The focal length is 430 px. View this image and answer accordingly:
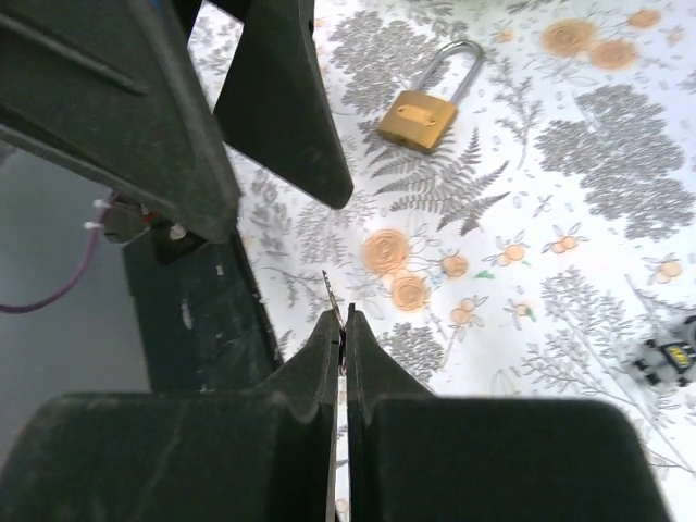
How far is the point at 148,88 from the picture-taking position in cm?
9.1

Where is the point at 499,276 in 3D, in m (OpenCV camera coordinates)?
(0.109, 0.008, 0.307)

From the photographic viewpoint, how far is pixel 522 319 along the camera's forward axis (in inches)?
11.49

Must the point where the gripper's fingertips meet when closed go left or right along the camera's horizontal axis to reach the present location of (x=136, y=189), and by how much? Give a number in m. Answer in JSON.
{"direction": "left", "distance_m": 0.047}

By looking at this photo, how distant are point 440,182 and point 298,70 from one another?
19.8cm

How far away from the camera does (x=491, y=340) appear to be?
294 millimetres

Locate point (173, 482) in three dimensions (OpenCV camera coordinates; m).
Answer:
(-0.013, 0.016, 0.030)

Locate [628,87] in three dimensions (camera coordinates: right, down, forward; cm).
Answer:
(21.3, -13.6, 32.1)

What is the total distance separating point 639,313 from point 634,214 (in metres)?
0.069

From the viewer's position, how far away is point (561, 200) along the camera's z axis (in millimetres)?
310

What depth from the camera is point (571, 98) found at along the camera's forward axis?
335 mm

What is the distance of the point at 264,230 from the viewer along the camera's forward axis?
400mm

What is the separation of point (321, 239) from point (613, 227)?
0.222 metres

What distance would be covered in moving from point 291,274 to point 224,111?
0.639 feet

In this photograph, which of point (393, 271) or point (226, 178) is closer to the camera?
point (226, 178)

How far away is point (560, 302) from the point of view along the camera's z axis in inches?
11.28

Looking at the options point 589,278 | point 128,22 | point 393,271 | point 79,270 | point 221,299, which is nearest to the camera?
point 128,22

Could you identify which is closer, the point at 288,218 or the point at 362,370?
the point at 362,370

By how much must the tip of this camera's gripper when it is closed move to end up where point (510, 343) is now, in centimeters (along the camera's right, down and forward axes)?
(11.1, 3.3, 14.0)

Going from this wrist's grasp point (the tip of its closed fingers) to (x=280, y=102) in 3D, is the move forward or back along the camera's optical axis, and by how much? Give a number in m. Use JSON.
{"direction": "forward", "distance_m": 0.035}

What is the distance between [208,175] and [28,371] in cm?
49.7

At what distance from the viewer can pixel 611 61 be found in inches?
13.14

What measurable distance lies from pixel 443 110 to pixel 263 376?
26.5cm

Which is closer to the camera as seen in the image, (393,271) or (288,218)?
(393,271)

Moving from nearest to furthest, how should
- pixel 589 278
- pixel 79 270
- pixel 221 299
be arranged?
pixel 589 278, pixel 221 299, pixel 79 270

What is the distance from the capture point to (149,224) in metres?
0.459

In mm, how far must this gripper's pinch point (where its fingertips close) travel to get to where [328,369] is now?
56
